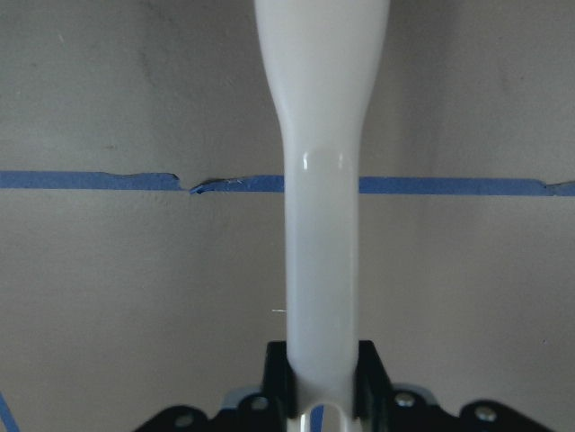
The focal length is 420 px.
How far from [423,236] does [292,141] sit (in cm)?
12.6

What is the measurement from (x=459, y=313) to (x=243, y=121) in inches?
7.18

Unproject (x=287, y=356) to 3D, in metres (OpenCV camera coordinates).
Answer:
(-0.002, 0.050, 0.145)

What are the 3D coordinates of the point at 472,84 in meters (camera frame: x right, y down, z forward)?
(0.083, -0.060, 0.192)

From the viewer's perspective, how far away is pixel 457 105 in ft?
0.647

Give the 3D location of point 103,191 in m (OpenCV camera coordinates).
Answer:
(-0.100, -0.012, 0.219)

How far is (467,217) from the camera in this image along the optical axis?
0.229 meters

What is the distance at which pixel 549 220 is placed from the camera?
0.231 m

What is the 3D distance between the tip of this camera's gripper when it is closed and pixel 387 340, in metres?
0.132

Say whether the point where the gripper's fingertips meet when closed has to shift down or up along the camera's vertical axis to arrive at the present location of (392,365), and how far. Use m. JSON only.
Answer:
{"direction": "down", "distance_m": 0.047}

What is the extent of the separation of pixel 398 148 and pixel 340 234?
0.294 ft

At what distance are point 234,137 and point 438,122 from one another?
100mm

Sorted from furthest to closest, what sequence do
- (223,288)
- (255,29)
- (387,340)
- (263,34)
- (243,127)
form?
1. (387,340)
2. (223,288)
3. (243,127)
4. (255,29)
5. (263,34)

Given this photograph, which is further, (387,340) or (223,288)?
(387,340)

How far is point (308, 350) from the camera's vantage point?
0.457 feet

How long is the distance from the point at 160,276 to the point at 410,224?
14.9cm

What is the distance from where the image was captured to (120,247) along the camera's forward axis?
237 millimetres

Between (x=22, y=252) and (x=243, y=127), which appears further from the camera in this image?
(x=22, y=252)

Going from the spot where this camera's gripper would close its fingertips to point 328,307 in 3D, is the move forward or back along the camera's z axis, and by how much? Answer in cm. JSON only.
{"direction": "back", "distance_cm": 2.1}

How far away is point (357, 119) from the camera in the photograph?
0.450 ft

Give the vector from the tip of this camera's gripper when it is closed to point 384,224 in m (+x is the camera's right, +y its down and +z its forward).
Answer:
(0.040, -0.054, 0.071)

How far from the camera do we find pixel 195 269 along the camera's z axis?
24.6 centimetres

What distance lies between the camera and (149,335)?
0.897 ft

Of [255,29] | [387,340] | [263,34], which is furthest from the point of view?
[387,340]

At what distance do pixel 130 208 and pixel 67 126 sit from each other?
0.166 ft

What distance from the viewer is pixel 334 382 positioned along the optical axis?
141 mm

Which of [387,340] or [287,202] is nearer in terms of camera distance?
[287,202]
